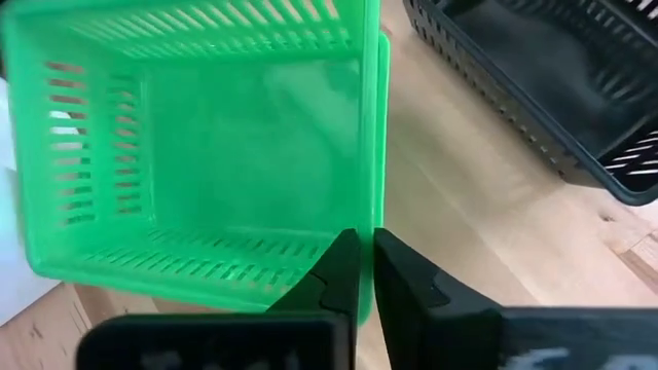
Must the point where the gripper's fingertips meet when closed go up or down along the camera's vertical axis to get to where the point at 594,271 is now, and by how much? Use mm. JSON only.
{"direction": "down", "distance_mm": 25}

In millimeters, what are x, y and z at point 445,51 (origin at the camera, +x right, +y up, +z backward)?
(61, 74, -183)

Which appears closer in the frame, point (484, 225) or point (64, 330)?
point (484, 225)

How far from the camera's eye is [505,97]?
152 millimetres

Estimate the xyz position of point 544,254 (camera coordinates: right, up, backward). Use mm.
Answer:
(107, -35, -170)

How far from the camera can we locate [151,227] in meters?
0.192

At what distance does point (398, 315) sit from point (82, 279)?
0.145 metres

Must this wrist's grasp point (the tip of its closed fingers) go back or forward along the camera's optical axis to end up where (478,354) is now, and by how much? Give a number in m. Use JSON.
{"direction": "back", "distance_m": 0.067}

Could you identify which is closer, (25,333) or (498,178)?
(498,178)

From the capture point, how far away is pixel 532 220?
0.174 metres

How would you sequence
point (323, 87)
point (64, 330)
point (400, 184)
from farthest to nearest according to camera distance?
point (64, 330) → point (400, 184) → point (323, 87)

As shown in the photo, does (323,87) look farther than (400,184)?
No

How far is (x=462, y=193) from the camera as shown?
0.183 meters

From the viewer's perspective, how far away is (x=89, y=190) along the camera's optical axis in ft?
0.556

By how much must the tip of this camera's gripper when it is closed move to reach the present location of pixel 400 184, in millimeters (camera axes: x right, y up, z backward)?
(27, 19, -81)

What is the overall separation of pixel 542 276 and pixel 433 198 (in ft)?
0.218

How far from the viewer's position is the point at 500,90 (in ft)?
0.496

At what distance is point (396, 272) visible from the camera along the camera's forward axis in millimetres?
76

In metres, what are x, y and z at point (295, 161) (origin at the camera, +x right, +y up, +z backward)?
(-0.020, 0.012, -0.169)

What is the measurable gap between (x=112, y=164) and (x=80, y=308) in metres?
0.112

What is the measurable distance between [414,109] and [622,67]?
0.109m

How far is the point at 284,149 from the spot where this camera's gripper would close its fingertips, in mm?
80

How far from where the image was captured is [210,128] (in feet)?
0.587

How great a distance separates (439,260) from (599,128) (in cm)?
10.8

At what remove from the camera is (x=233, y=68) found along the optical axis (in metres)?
0.173

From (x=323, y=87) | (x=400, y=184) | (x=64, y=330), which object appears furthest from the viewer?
(x=64, y=330)

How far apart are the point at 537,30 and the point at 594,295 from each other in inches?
5.75
